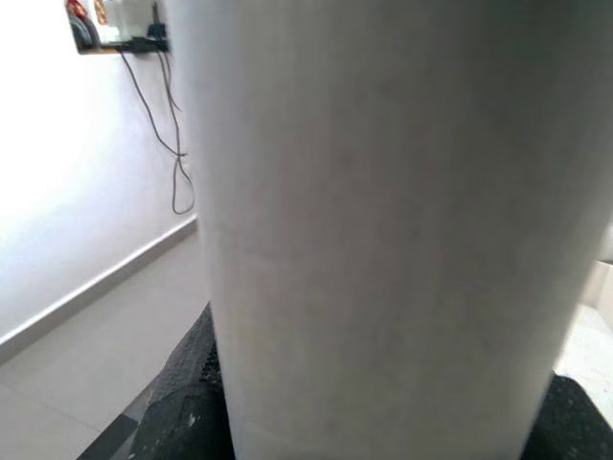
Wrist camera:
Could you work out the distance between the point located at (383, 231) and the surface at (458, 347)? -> 21 millimeters
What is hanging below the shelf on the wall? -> Thin dark cables are hanging below the shelf.
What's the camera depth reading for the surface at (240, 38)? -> 44 millimeters
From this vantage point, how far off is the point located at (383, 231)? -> 47 millimeters
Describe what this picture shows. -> A large grey-white cylindrical object fills the middle of the view up close, with dark gripper parts at the bottom, a tiled floor, and a white wall with a small shelf and dangling cables on the left.
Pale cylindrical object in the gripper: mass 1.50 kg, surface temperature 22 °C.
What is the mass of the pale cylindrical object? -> The pale cylindrical object has a mass of 1.50 kg.
